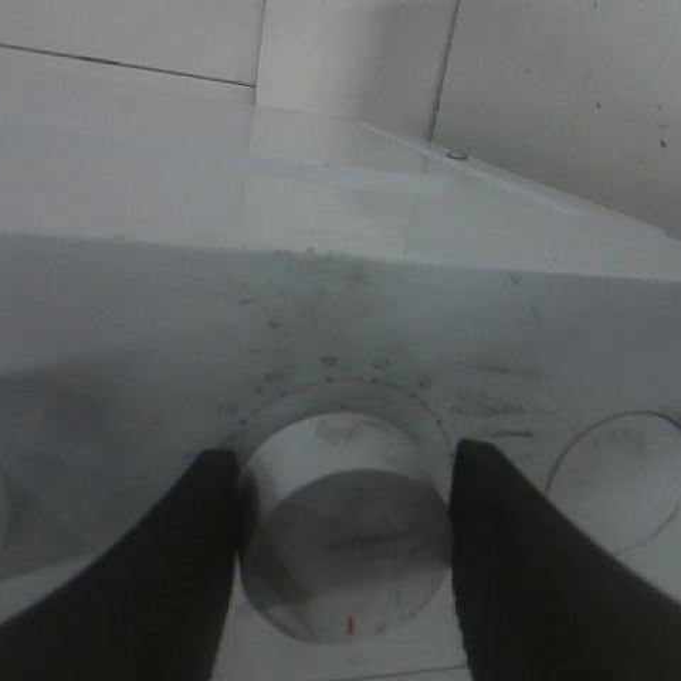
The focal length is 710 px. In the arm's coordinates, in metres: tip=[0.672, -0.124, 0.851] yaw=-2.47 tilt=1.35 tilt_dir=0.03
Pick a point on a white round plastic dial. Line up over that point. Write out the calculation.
White round plastic dial: at (341, 524)
Going straight down, the gripper lands at: (340, 497)
Error right in the picture ≈ 0.006 m
Error up in the picture ≈ -0.004 m
Picture right, in the arm's axes = (cos(yaw), sin(yaw)) = (cos(-2.47), sin(-2.47)) = (-0.783, -0.622)
Picture up, in the arm's axes = (-sin(yaw), cos(yaw)) = (0.622, -0.783)
Move = error right × picture right + error up × picture up = 0.006 × (-0.783, -0.622) + (-0.004) × (0.622, -0.783) = (-0.007, -0.001) m
Goal = tip + move = (0.672, -0.124) + (-0.007, -0.001) = (0.665, -0.125) m
Distance to move = √((-0.007)² + (-0.001)²) = 0.007 m
Lined up before the move (within 0.02 m)? 0.007 < 0.02, so yes
